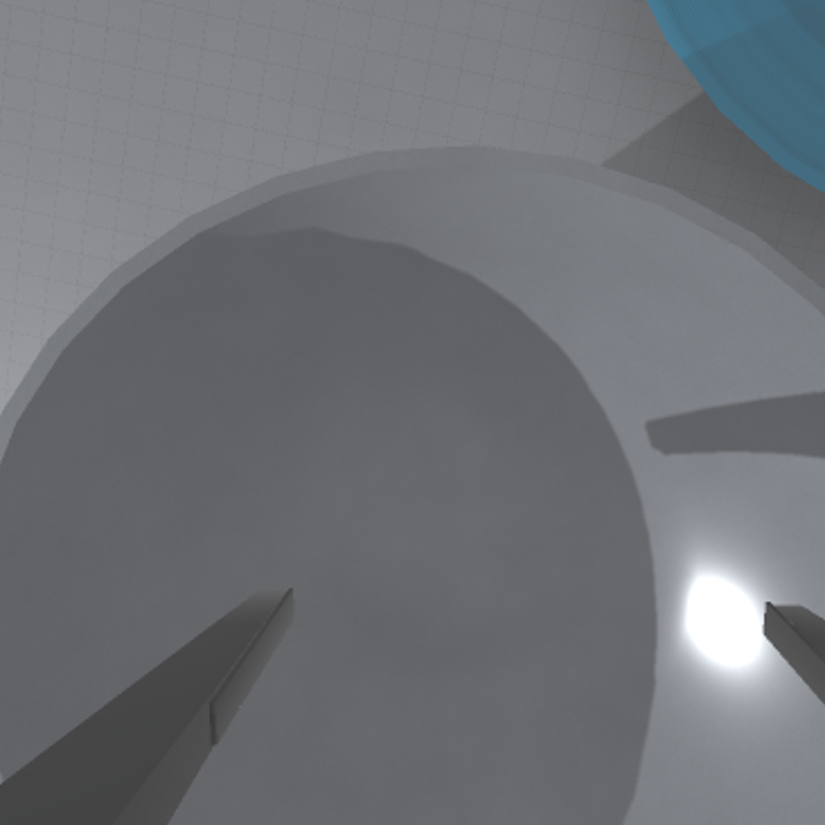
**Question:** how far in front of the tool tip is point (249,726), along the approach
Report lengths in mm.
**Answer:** The gripper's remaining advance to be level with point (249,726) is 26 millimeters.

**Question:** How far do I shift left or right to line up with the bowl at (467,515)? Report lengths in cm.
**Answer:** The left/right displacement of the bowl at (467,515) relative to the tool tip is 1.3 centimeters to the left.

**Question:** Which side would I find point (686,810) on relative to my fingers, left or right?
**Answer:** Relative to the gripper, point (686,810) is on the right.

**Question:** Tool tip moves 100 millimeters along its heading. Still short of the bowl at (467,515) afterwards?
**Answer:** Nope

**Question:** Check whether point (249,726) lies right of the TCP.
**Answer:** Nope

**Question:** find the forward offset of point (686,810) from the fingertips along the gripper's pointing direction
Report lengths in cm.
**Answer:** The approach-axis offset between the TCP and point (686,810) is 1.7 centimeters.

